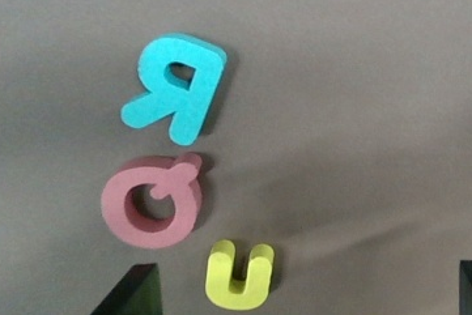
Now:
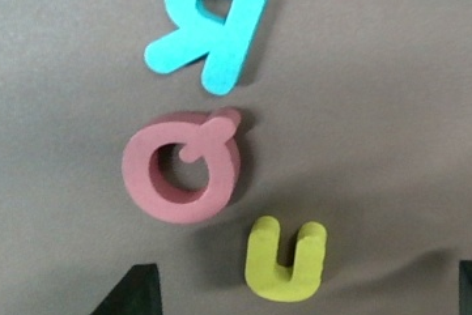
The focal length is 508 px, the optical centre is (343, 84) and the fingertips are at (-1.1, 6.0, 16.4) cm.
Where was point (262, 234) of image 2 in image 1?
[219, 256]
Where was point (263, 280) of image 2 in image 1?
[220, 292]
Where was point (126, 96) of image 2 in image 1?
[104, 144]
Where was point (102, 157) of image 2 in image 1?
[83, 194]
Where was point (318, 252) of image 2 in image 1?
[266, 269]
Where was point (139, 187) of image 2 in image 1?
[115, 219]
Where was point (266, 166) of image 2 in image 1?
[224, 198]
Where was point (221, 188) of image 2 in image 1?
[185, 220]
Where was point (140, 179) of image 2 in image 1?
[116, 213]
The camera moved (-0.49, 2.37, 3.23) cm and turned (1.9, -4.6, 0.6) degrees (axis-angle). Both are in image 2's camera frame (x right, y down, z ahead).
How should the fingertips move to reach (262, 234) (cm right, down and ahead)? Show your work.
Match in image 1: (219, 256)
Lens distortion: small
With the camera's turn undone = (219, 256) rotated by (-1.9, 4.6, -0.6) degrees = (262, 273)
Disparity in y = 273 − 234 = 39 px
Pixels from centre = 273 − 84 = 189 px
Depth = (focal length × move down − pixels from centre × move ahead) / disparity = (508 × 2.37 − 189 × 3.23) / 39 = (1203.96 − 610.47) / 39 = 593.49 / 39 = 15.2 cm
Right of the camera = (x − centre x) × depth / focal length = (262 − 343) × 15.2 / 508 = -2.4 cm
Down from the camera = (y − centre y) × depth / focal length = (234 − 84) × 15.2 / 508 = 4.5 cm
Offset = (right, down, depth) − fingertips = (-2.4, 4.5, 15.2) − (-1.1, 6.0, 16.4) = (-1.3, -1.5, -1.2) cm
Between the fingers? maybe
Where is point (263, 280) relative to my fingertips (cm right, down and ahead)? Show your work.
Match in image 1: (220, 292)
Lens distortion: small
With the camera's turn undone = (220, 292) rotated by (-1.9, 4.6, -0.6) degrees = (263, 310)
Disparity in y = 310 − 280 = 30 px
Pixels from centre = 310 − 84 = 226 px
Depth = (focal length × move down − pixels from centre × move ahead) / disparity = (508 × 2.37 − 226 × 3.23) / 30 = (1203.96 − 729.98) / 30 = 473.98 / 30 = 15.8 cm
Right of the camera = (x − centre x) × depth / focal length = (263 − 343) × 15.8 / 508 = -2.5 cm
Down from the camera = (y − centre y) × depth / focal length = (280 − 84) × 15.8 / 508 = 6.1 cm
Offset = (right, down, depth) − fingertips = (-2.5, 6.1, 15.8) − (-1.1, 6.0, 16.4) = (-1.4, 0.1, -0.6) cm
Between the fingers? yes
